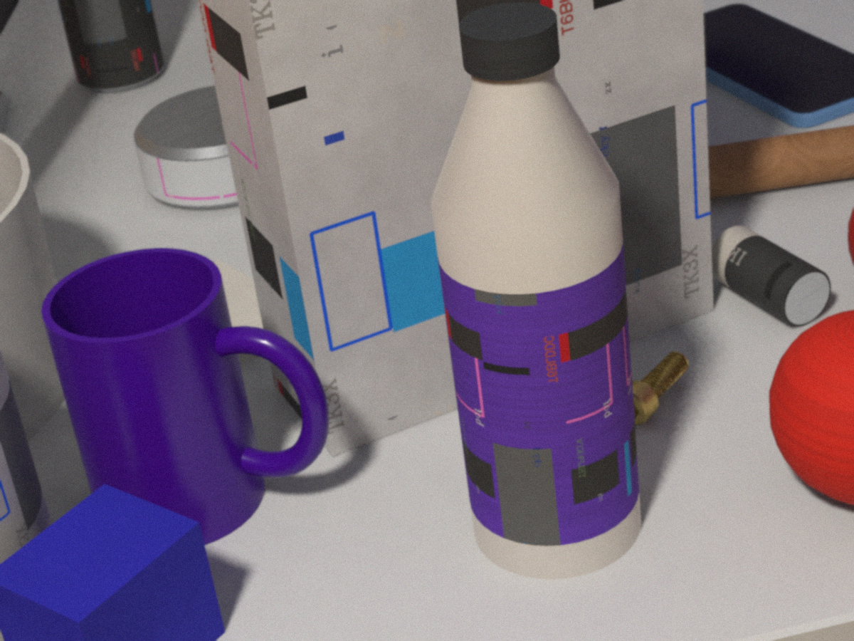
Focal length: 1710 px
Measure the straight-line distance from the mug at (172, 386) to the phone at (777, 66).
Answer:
44.9 centimeters
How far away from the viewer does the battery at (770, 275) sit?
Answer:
70.9 centimeters
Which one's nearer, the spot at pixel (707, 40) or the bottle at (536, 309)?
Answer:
The bottle at (536, 309)
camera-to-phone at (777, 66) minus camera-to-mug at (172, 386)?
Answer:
31.5 centimeters
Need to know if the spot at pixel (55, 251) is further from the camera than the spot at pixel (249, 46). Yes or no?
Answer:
Yes
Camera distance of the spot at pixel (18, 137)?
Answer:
97.4 centimeters
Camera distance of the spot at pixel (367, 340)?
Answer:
65.6 centimeters
